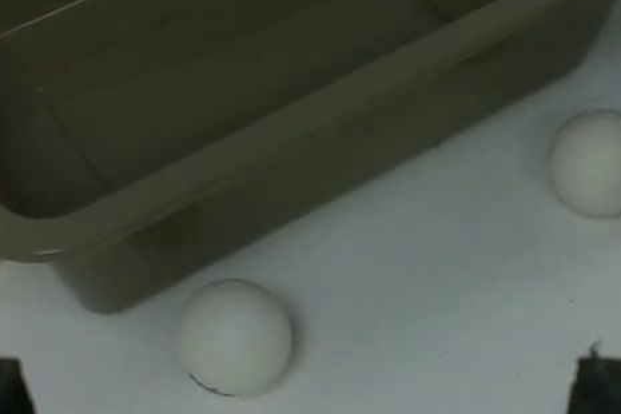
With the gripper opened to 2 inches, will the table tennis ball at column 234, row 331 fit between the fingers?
Yes.

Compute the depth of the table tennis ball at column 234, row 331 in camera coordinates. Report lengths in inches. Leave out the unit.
16

